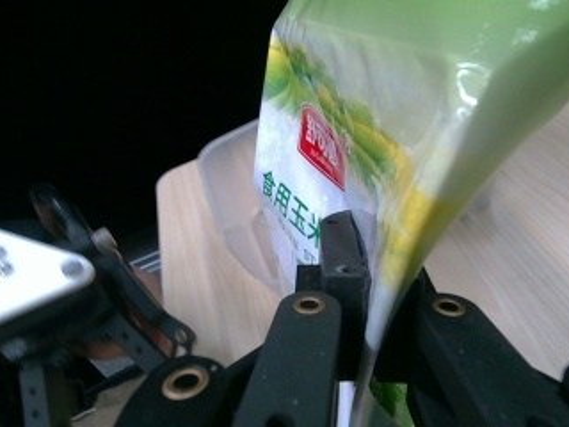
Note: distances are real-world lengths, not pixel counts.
How far is the spot at pixel (502, 200) to the spot at pixel (232, 56)? A rough figure will do. Use a full sentence.
Answer:
The 3D distance between the spot at pixel (502, 200) and the spot at pixel (232, 56) comes to 79cm.
Give me the range from the camera to the spot at pixel (223, 324). A rough figure will do. Use a full sentence.
Answer:
Seen from the camera, the spot at pixel (223, 324) lies at a depth of 34cm.
What is the depth value of the spot at pixel (9, 353)? A rough figure will do. Use a full sentence.
Answer:
From where the picture was taken, the spot at pixel (9, 353) is about 19cm away.
Okay, the spot at pixel (205, 228) versus the spot at pixel (384, 328): which one's closer to the camera? Use a full sentence.
Answer:
Comparing how far the spot at pixel (205, 228) and the spot at pixel (384, 328) are from the camera, the nearer is the spot at pixel (384, 328).
am i right that the spot at pixel (315, 214) is further from camera than the spot at pixel (502, 200)
Yes or no?
Answer:
No.
